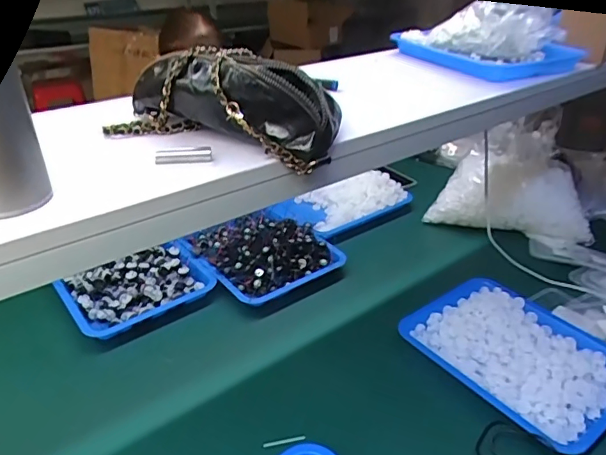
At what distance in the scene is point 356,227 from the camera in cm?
109.2

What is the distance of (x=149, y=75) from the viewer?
0.53 metres

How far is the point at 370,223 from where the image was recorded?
112.0cm

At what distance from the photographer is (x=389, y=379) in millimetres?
776

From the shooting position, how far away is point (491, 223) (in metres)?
1.10

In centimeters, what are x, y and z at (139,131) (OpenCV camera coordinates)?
(-17.7, -10.3, 53.5)

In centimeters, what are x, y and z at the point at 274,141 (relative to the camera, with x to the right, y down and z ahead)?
(-2.8, -8.4, 48.4)

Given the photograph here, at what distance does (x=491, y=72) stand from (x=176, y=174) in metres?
0.47

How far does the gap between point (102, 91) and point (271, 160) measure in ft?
8.10

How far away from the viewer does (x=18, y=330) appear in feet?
2.73

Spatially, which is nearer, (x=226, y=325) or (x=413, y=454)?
(x=413, y=454)

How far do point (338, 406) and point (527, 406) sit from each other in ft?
0.92

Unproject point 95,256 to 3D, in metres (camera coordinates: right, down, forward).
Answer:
(-0.184, 0.026, 0.438)

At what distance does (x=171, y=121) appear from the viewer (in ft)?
1.73

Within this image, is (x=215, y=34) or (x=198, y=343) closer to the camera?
(x=198, y=343)

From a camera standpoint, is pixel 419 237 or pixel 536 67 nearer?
pixel 536 67

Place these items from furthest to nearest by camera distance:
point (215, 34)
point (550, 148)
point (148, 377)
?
point (550, 148)
point (215, 34)
point (148, 377)

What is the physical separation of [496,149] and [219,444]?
0.82 metres

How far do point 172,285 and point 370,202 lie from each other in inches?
18.65

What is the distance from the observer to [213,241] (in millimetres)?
1023

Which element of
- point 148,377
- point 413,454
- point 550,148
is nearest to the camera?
point 413,454

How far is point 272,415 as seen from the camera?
0.72 metres

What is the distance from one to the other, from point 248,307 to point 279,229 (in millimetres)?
178
